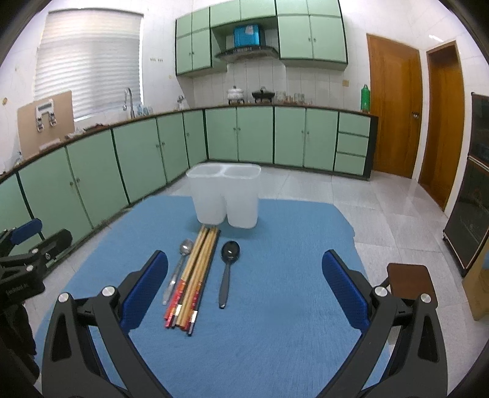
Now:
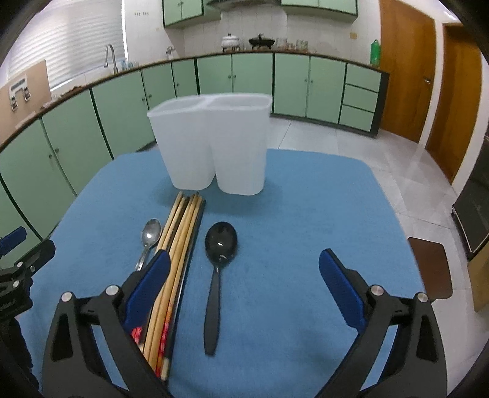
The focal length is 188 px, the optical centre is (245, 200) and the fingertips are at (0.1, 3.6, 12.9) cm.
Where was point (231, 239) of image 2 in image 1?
[236, 249]
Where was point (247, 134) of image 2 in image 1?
[247, 192]
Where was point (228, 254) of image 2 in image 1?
[234, 256]
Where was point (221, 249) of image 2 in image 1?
[230, 254]
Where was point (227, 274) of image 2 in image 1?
[234, 267]
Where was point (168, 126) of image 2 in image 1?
[199, 184]
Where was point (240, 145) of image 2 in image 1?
[242, 198]
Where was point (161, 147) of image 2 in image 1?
[194, 197]
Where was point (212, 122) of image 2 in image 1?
[227, 185]
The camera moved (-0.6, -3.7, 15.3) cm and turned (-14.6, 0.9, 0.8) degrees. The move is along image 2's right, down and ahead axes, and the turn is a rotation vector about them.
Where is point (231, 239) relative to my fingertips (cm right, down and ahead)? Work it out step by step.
Same point in image 1: (236, 249)
Lens distortion: small
Without the rotation = (236, 249) rotated by (14.6, -0.9, -0.8) degrees = (234, 200)
Parallax in y = 200 - 239 = -39 px
Pixels from centre = 200 - 200 = 0 px
Depth = (focal length * move down - pixels from centre * move ahead) / parallax = (188 * (-3.7) - 0 * 15.3) / (-39) = (-695.6 - 0) / (-39) = -695.6 / (-39) = 17.8 cm
Right of the camera = (x - centre x) * depth / focal length = (231 - 245) * 17.8 / 188 = -1.3 cm
Down from the camera = (y - centre y) * depth / focal length = (239 - 200) * 17.8 / 188 = 3.7 cm
Offset = (right, down, depth) - fingertips = (-1.3, 3.7, 17.8) - (0.1, 3.6, 12.9) = (-1.4, 0.1, 4.9) cm
Would closing now pinch that exact spot? no
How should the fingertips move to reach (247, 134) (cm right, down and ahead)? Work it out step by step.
Same point in image 1: (247, 192)
Lens distortion: small
Without the rotation = (247, 192) rotated by (14.6, -0.9, -0.8) degrees = (244, 142)
Parallax in y = 142 - 134 = 8 px, too small to triangulate
Estimated depth ~ 19.0 cm
Right of the camera ~ 0.3 cm
Down from the camera ~ -7.0 cm
Offset = (right, down, depth) - fingertips = (0.3, -7.0, 19.0) - (0.1, 3.6, 12.9) = (0.2, -10.6, 6.1) cm
Would closing now pinch that exact spot? no
